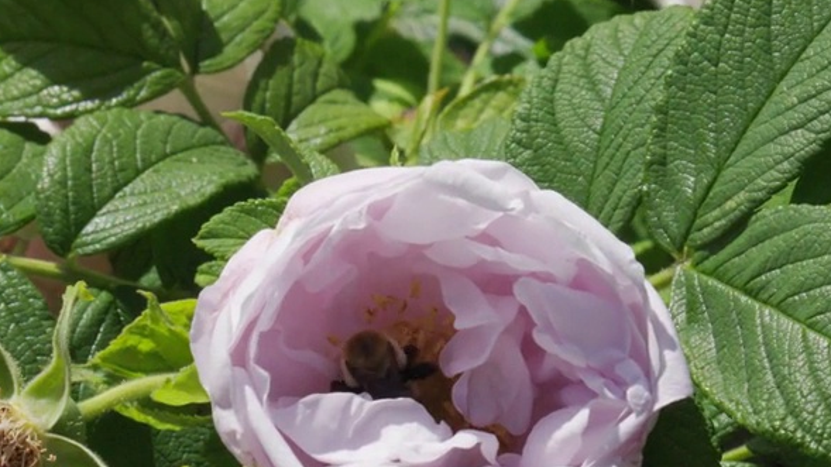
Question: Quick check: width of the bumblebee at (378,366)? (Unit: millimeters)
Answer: 8 mm.

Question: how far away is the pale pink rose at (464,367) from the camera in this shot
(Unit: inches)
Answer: 11.7 in.

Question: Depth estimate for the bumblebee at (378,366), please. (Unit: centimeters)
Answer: 30.3 cm.

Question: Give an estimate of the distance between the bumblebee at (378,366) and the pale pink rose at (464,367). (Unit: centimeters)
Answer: 1.2 cm.

